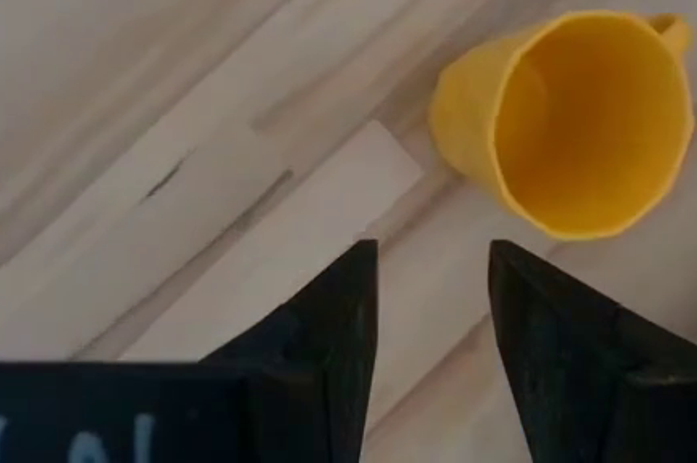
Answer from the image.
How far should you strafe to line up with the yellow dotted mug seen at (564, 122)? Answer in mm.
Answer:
right: 80mm
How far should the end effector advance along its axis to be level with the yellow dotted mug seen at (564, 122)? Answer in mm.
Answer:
about 177mm
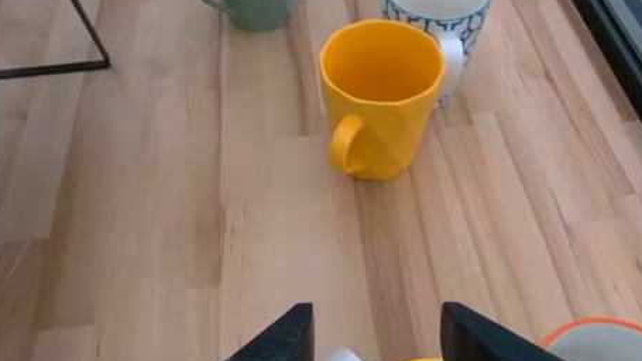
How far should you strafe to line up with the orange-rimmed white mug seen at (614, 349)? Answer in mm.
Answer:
right: 125mm
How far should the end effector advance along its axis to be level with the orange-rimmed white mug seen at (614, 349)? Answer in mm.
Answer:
about 99mm
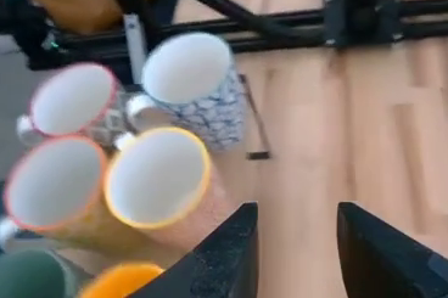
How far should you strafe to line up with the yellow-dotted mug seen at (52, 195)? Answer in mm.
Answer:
left: 179mm
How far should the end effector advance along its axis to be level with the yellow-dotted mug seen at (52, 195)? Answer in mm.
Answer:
about 183mm
